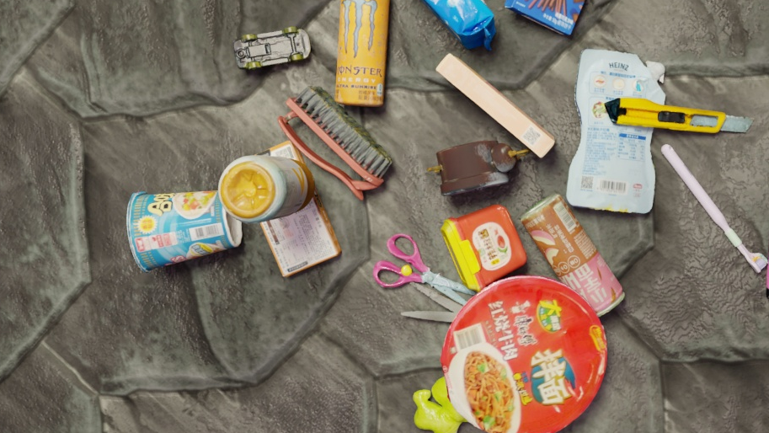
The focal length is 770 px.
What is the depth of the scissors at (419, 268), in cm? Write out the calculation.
Opposite edges: (387, 240), (462, 305)
Real size across the view ≈ 12.3 cm
Apparent size = sqrt((462 - 387)^2 + (305 - 240)^2) = 99 px
Depth = focal length * real size / apparent size = 770 * 12.3 / 99 = 95.7 cm
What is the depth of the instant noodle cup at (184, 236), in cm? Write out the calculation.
Opposite edges: (126, 230), (242, 230)
Real size across the view ≈ 13.8 cm
Apparent size = 242 - 126 = 116 px
Depth = focal length * real size / apparent size = 770 * 13.8 / 116 = 91.6 cm
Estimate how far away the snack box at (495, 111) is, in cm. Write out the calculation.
Opposite edges: (442, 59), (550, 150)
Real size across the view ≈ 16.6 cm
Apparent size = sqrt((550 - 442)^2 + (150 - 59)^2) = 141 px
Depth = focal length * real size / apparent size = 770 * 16.6 / 141 = 90.7 cm
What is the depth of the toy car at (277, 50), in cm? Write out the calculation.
Opposite edges: (235, 54), (309, 40)
Real size across the view ≈ 9.2 cm
Apparent size = sqrt((309 - 235)^2 + (54 - 40)^2) = 75 px
Depth = focal length * real size / apparent size = 770 * 9.2 / 75 = 94.5 cm
